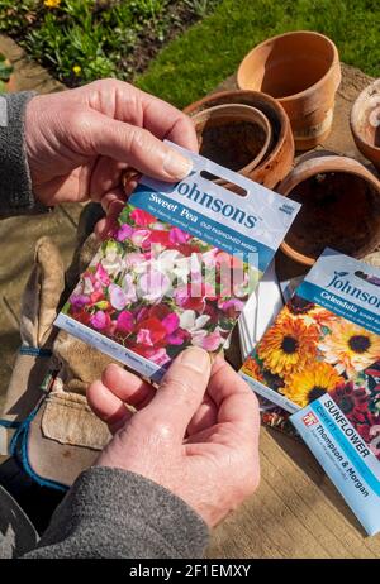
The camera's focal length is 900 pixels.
The scene depth at the seed packet @ (177, 268) is 67 cm.
The longest visible dimension of the seed packet @ (177, 268) is 17 cm.
By my estimate, the terracotta flower pot @ (297, 81) is 83 cm from the camera.
